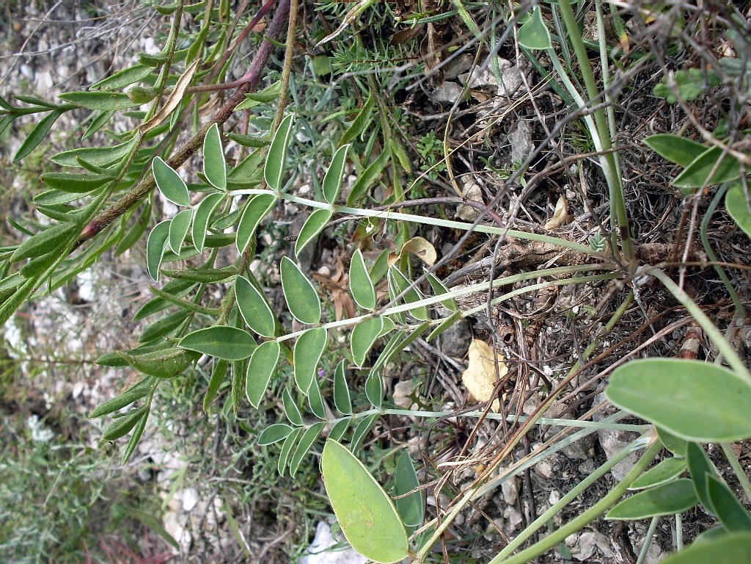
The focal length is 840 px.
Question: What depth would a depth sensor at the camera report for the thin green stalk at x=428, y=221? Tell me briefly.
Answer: Roughly 23.2 centimetres from the viewpoint.

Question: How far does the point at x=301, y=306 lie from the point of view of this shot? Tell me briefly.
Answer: 22.6 centimetres or so.

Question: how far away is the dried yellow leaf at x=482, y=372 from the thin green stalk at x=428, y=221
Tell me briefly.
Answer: Around 6.5 centimetres.

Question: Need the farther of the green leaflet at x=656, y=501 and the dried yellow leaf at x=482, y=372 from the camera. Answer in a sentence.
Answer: That's the dried yellow leaf.

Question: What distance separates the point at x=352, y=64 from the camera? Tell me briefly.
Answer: Roughly 28.3 centimetres from the viewpoint.

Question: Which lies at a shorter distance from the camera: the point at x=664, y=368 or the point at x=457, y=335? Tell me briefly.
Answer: the point at x=664, y=368

